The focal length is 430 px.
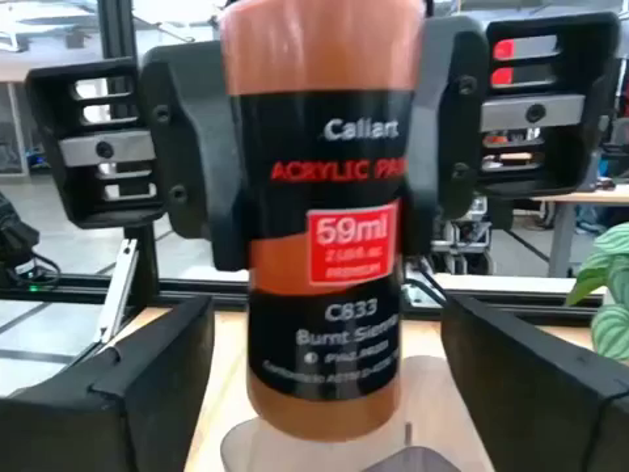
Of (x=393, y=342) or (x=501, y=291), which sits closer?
(x=393, y=342)

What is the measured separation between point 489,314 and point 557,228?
109.72 inches

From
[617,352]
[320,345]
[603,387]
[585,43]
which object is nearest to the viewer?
[603,387]

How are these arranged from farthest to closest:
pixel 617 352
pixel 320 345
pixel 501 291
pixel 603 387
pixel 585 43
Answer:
pixel 501 291
pixel 617 352
pixel 585 43
pixel 320 345
pixel 603 387

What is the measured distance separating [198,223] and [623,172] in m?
2.986

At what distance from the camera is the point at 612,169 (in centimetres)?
256.6

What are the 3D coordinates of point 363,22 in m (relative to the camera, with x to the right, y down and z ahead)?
(0.009, -0.038, 0.076)

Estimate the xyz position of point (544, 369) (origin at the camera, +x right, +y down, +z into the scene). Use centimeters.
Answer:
(3.7, 2.2, 7.1)

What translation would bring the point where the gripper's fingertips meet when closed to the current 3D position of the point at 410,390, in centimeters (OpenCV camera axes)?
(7.6, 10.8, 24.3)

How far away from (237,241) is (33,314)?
3.044 m

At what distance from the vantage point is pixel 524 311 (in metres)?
0.587

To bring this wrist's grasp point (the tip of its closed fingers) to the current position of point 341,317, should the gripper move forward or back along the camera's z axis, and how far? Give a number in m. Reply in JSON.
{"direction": "back", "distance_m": 0.020}

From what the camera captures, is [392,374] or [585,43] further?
[585,43]

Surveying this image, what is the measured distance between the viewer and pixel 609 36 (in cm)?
13.1

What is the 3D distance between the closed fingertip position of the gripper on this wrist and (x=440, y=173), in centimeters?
5.8

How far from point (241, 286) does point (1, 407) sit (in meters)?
0.636

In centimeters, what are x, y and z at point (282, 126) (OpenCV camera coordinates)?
(-0.6, -2.1, 8.0)

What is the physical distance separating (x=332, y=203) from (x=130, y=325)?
1.872 ft

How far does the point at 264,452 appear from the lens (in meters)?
0.281

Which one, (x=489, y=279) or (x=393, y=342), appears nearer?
(x=393, y=342)

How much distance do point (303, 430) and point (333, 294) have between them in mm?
32

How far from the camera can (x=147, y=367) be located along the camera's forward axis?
0.215ft

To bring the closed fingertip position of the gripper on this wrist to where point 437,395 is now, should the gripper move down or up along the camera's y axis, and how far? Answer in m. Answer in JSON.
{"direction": "down", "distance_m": 0.111}

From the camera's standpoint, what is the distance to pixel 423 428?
36.0 cm

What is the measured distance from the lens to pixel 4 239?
620mm

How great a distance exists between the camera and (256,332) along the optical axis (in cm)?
9.8

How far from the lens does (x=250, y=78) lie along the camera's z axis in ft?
0.264
